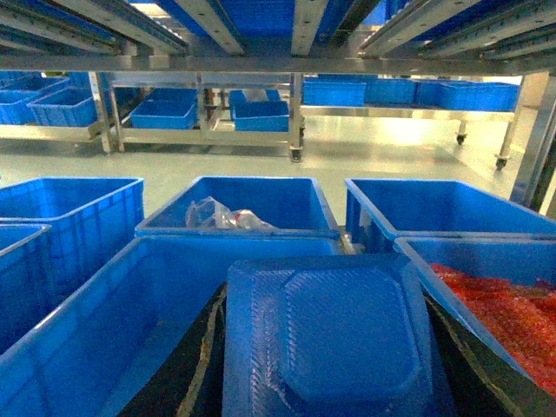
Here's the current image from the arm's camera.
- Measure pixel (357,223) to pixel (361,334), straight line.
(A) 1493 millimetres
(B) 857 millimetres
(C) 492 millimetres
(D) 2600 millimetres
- B
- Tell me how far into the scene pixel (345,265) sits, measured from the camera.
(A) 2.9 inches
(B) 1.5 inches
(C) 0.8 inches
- A
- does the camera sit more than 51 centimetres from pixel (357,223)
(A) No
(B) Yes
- B
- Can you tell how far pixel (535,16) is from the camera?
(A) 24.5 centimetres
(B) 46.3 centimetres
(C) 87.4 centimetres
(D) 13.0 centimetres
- B
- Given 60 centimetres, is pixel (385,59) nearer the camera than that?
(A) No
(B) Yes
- A
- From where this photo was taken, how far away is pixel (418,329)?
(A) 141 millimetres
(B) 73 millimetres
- B
